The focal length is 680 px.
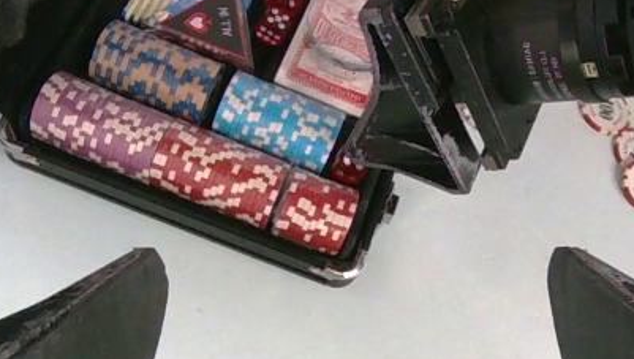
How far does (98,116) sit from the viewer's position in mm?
362

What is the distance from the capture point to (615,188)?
0.459 meters

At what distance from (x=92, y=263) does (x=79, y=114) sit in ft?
0.267

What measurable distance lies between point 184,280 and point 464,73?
0.202 metres

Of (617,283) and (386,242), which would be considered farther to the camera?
(386,242)

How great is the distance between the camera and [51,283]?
0.371 metres

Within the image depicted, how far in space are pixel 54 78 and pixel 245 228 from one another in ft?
0.420

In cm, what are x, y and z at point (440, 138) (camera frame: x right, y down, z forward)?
(5.3, -1.8, 28.8)

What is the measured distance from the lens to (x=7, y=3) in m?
0.365

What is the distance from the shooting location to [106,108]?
364 mm

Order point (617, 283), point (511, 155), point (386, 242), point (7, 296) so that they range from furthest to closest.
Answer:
1. point (386, 242)
2. point (7, 296)
3. point (511, 155)
4. point (617, 283)

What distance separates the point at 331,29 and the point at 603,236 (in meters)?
0.226

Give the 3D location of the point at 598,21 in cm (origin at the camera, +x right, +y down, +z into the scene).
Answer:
(10.1, -5.7, 23.8)

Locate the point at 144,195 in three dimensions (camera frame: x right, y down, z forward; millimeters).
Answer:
(-90, 8, 365)

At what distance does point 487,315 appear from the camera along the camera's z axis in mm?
406

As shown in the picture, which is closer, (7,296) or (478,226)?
(7,296)

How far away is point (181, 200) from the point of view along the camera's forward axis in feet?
1.216

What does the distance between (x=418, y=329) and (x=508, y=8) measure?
0.674 feet

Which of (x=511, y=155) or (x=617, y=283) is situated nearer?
(x=617, y=283)

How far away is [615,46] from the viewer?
239 mm

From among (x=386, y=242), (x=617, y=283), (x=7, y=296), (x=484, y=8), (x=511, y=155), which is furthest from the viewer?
(x=386, y=242)

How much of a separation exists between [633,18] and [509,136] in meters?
0.075

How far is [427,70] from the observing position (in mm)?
269
